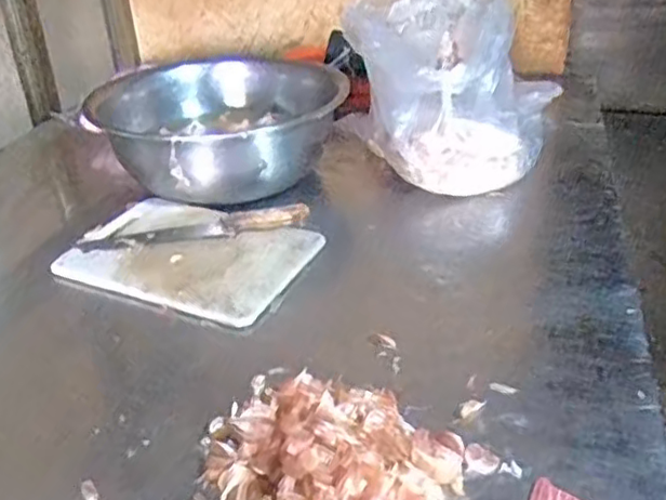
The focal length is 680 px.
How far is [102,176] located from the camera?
144.5cm

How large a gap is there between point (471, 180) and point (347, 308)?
37.9cm

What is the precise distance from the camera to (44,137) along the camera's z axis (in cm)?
140.3

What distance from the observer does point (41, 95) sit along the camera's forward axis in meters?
1.580

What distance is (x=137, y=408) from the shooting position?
75.6 centimetres

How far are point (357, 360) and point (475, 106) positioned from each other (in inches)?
20.12

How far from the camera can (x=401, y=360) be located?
2.592ft

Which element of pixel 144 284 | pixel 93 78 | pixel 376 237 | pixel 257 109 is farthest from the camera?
pixel 93 78

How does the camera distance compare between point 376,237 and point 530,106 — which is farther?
point 530,106

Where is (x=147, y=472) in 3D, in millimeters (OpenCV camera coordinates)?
(-183, 219, 671)

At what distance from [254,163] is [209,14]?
0.878 m

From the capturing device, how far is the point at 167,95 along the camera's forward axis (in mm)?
1247

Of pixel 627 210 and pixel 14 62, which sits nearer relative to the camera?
pixel 627 210

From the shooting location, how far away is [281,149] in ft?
3.504

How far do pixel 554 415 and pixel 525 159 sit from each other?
0.570 meters

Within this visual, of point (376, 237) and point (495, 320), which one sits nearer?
point (495, 320)

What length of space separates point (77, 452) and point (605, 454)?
534 millimetres

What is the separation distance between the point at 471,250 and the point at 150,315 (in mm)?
472

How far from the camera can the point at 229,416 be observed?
708mm

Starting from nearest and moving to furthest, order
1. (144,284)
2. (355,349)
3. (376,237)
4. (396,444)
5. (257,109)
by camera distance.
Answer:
(396,444) → (355,349) → (144,284) → (376,237) → (257,109)

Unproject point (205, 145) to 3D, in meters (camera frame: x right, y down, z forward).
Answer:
(-0.188, -0.155, 1.010)

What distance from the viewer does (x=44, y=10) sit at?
1610 mm

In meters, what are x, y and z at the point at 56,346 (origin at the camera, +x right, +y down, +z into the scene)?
(-0.349, 0.122, 0.860)
